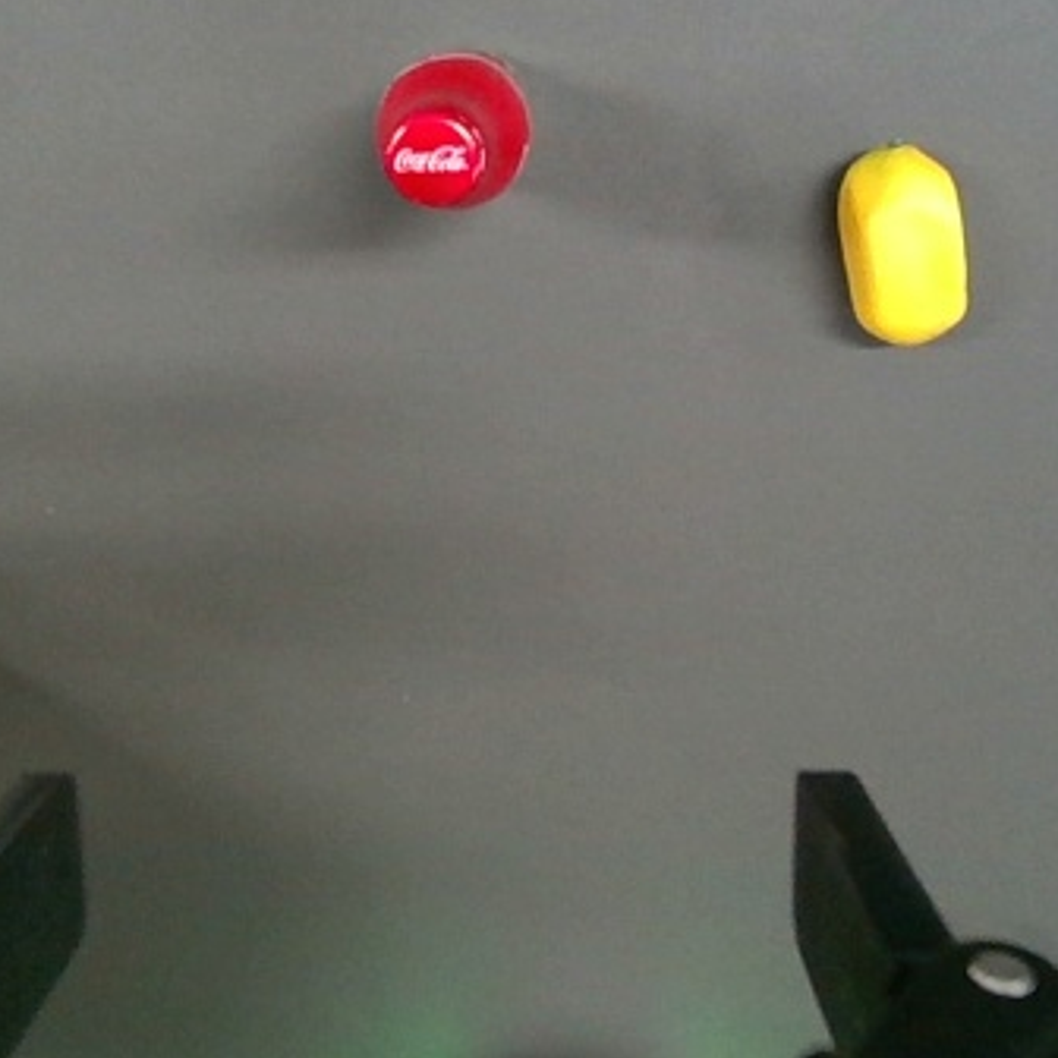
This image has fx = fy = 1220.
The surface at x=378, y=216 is 0.0 cm above the work surface.
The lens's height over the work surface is 51.7 cm.
